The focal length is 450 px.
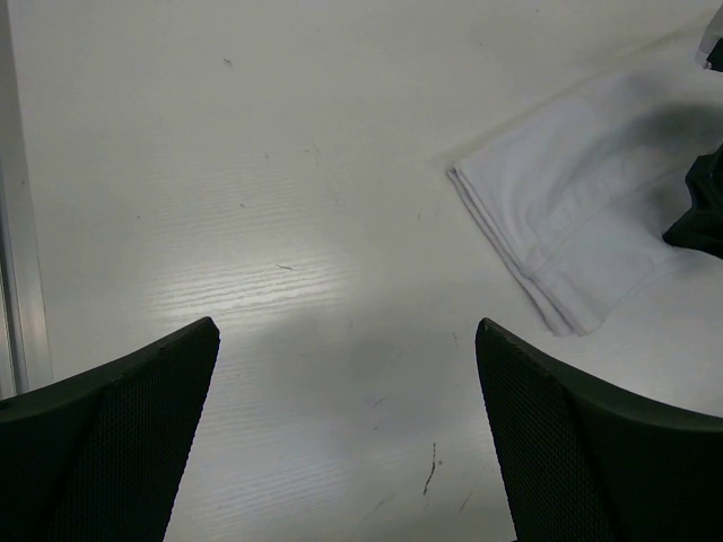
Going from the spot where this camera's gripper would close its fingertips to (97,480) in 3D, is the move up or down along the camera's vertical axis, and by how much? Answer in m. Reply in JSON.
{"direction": "down", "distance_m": 0.022}

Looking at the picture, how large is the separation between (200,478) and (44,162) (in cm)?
26.0

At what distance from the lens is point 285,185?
1.138 feet

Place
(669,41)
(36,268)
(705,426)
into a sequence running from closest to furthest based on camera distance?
1. (705,426)
2. (36,268)
3. (669,41)

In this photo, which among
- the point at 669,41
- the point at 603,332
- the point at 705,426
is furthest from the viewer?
the point at 669,41

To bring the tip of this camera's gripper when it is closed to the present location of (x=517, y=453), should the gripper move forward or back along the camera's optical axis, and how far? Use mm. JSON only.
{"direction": "back", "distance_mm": 43}

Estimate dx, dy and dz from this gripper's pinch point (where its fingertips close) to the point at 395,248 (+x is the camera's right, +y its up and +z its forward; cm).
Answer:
(3.3, 3.8, 20.5)

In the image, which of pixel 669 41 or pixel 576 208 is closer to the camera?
pixel 576 208

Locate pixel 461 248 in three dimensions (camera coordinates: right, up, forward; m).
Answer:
(0.081, 0.021, 0.362)

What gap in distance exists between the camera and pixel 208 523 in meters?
0.319

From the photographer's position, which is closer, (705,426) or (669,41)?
(705,426)

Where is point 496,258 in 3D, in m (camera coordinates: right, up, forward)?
(0.111, 0.014, 0.365)

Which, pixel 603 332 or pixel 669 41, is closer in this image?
pixel 603 332

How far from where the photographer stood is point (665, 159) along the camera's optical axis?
390 mm

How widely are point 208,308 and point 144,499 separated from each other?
9.58 inches

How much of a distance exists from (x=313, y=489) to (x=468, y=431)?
5.03 inches

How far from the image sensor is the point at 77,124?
33.0 cm

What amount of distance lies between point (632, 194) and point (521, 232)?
109 millimetres

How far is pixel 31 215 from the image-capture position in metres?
0.320

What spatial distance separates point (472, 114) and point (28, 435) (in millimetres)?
375

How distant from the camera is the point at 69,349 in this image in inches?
12.44

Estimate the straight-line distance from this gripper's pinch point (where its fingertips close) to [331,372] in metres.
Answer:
0.200

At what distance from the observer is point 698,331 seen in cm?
38.6

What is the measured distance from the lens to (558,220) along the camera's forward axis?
0.372 metres

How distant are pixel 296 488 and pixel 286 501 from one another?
12 millimetres

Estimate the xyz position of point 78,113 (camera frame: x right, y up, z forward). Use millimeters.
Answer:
(-213, 122, 331)

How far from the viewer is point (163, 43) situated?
343mm
